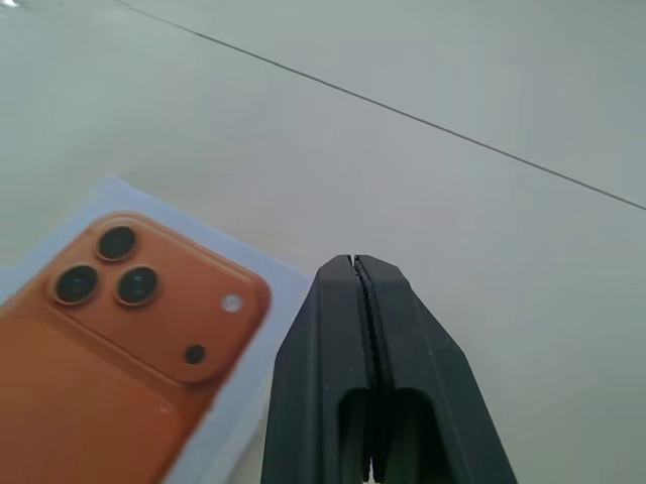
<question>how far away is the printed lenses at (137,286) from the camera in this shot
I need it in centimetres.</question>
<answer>The distance from the camera to the printed lenses at (137,286) is 14.8 cm.</answer>
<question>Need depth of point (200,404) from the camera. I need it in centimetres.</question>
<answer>Measured from the camera, point (200,404) is 13.4 cm away.</answer>
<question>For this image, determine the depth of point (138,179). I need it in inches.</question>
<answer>Relative to the camera, point (138,179) sits at a depth of 7.9 in.</answer>
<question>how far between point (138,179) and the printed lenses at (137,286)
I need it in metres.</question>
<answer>Between point (138,179) and the printed lenses at (137,286), the distance is 0.075 m.</answer>
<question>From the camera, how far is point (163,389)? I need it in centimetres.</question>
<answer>The depth of point (163,389) is 13.3 cm.</answer>
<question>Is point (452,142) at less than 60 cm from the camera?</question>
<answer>yes</answer>
